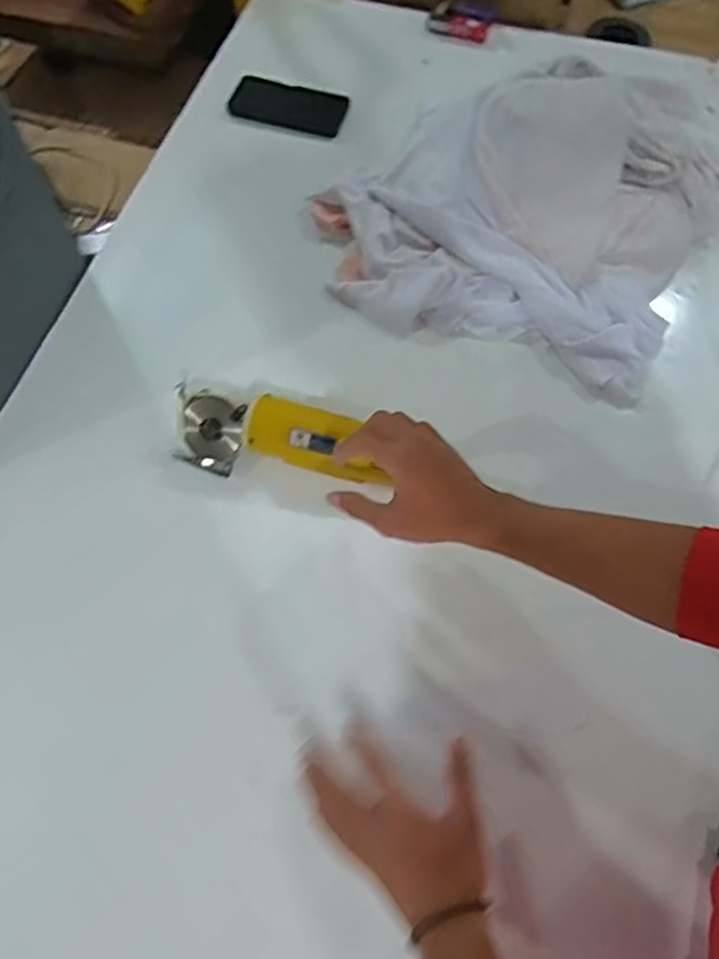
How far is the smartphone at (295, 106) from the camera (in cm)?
95.2
